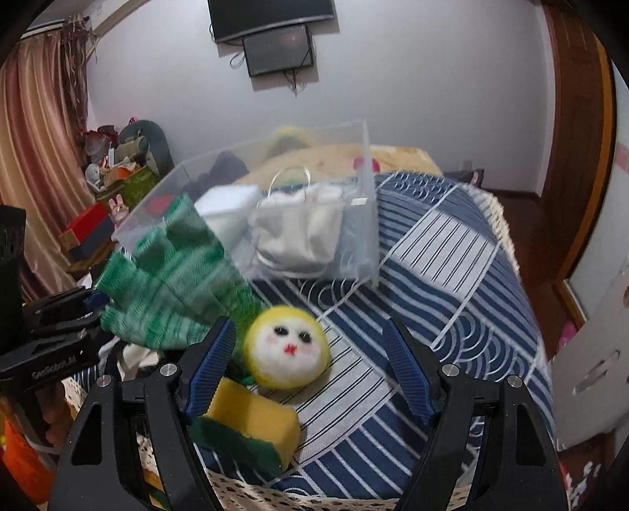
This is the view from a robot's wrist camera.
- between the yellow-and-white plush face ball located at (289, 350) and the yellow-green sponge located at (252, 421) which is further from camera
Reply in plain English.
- From the camera's viewpoint, the farther of the yellow-and-white plush face ball located at (289, 350) and the yellow-green sponge located at (252, 421) is the yellow-and-white plush face ball.
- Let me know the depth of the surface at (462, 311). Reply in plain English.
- The distance between the lens and the surface at (462, 311) is 5.3 inches.
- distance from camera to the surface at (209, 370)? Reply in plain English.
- The camera is separated from the surface at (209, 370) by 3.1 inches.
